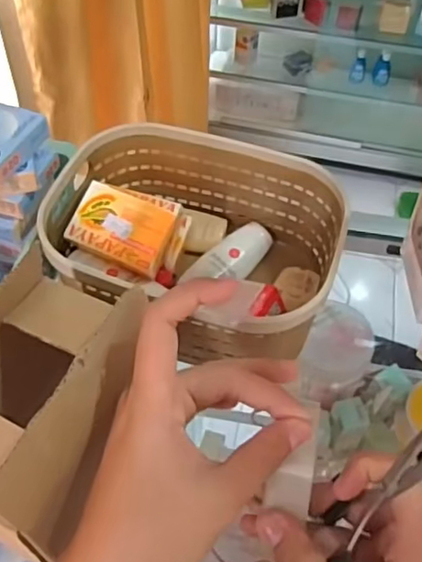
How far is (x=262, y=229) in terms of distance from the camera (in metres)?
0.522

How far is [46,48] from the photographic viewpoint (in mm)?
1060

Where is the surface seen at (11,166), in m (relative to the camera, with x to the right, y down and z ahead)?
(-0.142, -0.082, 0.419)

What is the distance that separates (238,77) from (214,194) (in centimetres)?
150.4

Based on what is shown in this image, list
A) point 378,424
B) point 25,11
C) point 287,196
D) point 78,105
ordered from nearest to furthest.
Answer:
point 287,196
point 378,424
point 25,11
point 78,105

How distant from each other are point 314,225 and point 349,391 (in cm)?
21.0

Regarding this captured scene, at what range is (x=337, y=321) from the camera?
0.611 meters

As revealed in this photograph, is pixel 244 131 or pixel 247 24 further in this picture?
pixel 244 131

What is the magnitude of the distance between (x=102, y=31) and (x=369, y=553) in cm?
105.5

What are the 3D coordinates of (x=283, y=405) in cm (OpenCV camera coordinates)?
(3.8, 6.5, 31.2)

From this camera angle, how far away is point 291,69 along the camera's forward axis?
1.841m

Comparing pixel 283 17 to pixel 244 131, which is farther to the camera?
pixel 244 131

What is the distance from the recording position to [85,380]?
302mm

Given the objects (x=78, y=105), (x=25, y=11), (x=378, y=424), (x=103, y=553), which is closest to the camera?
(x=103, y=553)

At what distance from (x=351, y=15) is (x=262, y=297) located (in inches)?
57.94

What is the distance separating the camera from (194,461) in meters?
0.277

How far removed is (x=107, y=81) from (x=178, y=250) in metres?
0.838

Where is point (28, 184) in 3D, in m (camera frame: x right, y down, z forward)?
(-0.135, -0.072, 0.438)

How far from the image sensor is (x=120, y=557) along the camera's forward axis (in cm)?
27.3

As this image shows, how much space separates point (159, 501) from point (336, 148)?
181.5cm

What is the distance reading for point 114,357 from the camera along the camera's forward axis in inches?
12.47

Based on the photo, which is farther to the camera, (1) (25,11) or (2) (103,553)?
(1) (25,11)

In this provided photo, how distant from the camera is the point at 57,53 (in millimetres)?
1085
